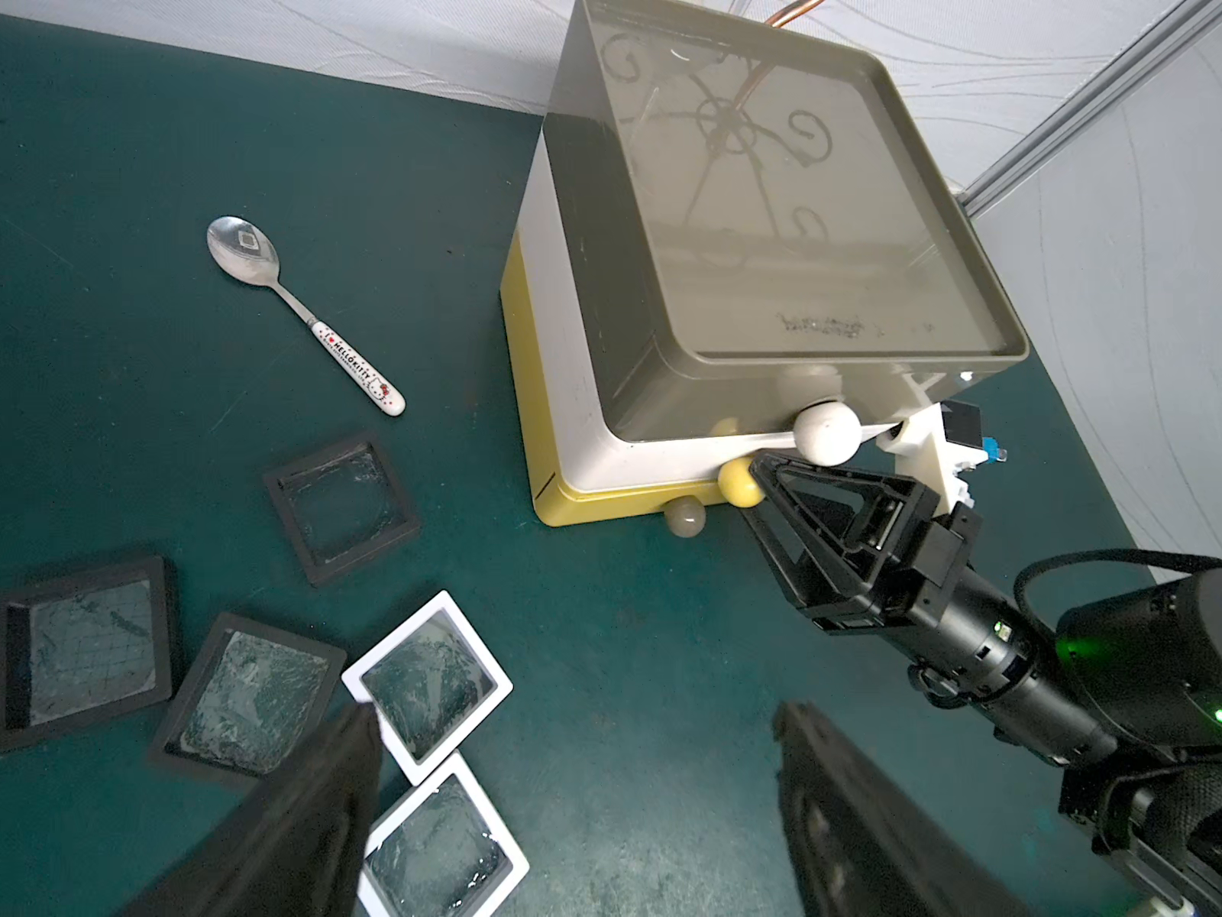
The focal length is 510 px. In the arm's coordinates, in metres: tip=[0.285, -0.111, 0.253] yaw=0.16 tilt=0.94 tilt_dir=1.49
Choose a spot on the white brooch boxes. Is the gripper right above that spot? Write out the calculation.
White brooch boxes: at (430, 688)
Where the gripper would land: (451, 711)
Error right in the picture: about -0.013 m
Error up in the picture: about 0.012 m
Picture right, in the arm's axes = (cos(yaw), sin(yaw)) = (cos(0.16), sin(0.16)) = (0.987, 0.159)
Picture up, in the arm's axes = (-sin(yaw), cos(yaw)) = (-0.159, 0.987)
Move = error right * picture right + error up * picture up = -0.013 * (0.987, 0.159) + 0.012 * (-0.159, 0.987) = (-0.015, 0.010) m
New position = tip + move = (0.285, -0.111) + (-0.015, 0.010) = (0.270, -0.101) m
Length of the move = sqrt((-0.015)^2 + 0.010^2) = 0.018 m
Lined up (within 0.02 m)? 0.018 < 0.02, so yes
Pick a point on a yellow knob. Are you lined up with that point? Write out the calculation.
Yellow knob: at (734, 481)
Where the gripper would land: (451, 711)
Error right in the picture: about 0.137 m
Error up in the picture: about 0.112 m
Picture right, in the arm's axes = (cos(yaw), sin(yaw)) = (cos(0.16), sin(0.16)) = (0.987, 0.159)
Picture up, in the arm's axes = (-sin(yaw), cos(yaw)) = (-0.159, 0.987)
Move = error right * picture right + error up * picture up = 0.137 * (0.987, 0.159) + 0.112 * (-0.159, 0.987) = (0.117, 0.132) m
New position = tip + move = (0.285, -0.111) + (0.117, 0.132) = (0.402, 0.021) m
Length of the move = sqrt(0.117^2 + 0.132^2) = 0.176 m
Lined up (within 0.02 m)? 0.176 >= 0.02, so no
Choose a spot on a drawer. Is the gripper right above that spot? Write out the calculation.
Drawer: at (767, 200)
Where the gripper would land: (451, 711)
Error right in the picture: about 0.097 m
Error up in the picture: about 0.194 m
Picture right, in the arm's axes = (cos(yaw), sin(yaw)) = (cos(0.16), sin(0.16)) = (0.987, 0.159)
Picture up, in the arm's axes = (-sin(yaw), cos(yaw)) = (-0.159, 0.987)
Move = error right * picture right + error up * picture up = 0.097 * (0.987, 0.159) + 0.194 * (-0.159, 0.987) = (0.065, 0.207) m
New position = tip + move = (0.285, -0.111) + (0.065, 0.207) = (0.350, 0.096) m
Length of the move = sqrt(0.065^2 + 0.207^2) = 0.217 m
Lined up (within 0.02 m)? 0.217 >= 0.02, so no
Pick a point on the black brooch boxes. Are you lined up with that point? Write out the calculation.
Black brooch boxes: at (82, 651)
Where the gripper would land: (451, 711)
Error right in the picture: about -0.186 m
Error up in the picture: about 0.027 m
Picture right, in the arm's axes = (cos(yaw), sin(yaw)) = (cos(0.16), sin(0.16)) = (0.987, 0.159)
Picture up, in the arm's axes = (-sin(yaw), cos(yaw)) = (-0.159, 0.987)
Move = error right * picture right + error up * picture up = -0.186 * (0.987, 0.159) + 0.027 * (-0.159, 0.987) = (-0.188, -0.003) m
New position = tip + move = (0.285, -0.111) + (-0.188, -0.003) = (0.097, -0.114) m
Length of the move = sqrt((-0.188)^2 + (-0.003)^2) = 0.188 m
Lined up (within 0.02 m)? 0.188 >= 0.02, so no
